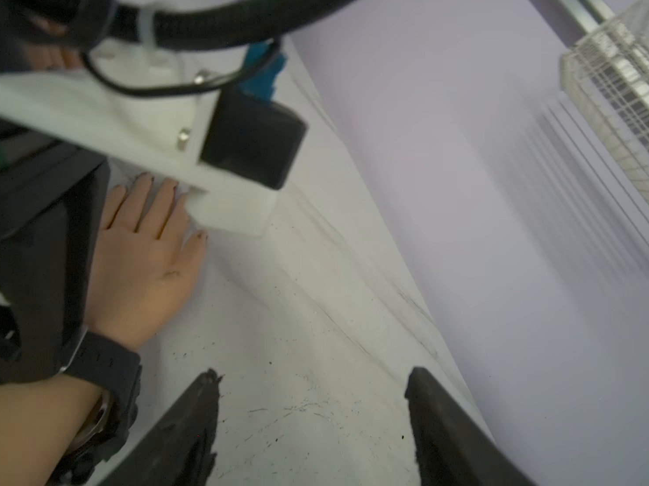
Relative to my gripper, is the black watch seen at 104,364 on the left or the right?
Left, that's it.

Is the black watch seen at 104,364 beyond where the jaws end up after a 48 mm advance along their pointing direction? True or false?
false

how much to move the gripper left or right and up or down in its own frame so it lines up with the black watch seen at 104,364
Move the gripper 97 mm left and 30 mm down.

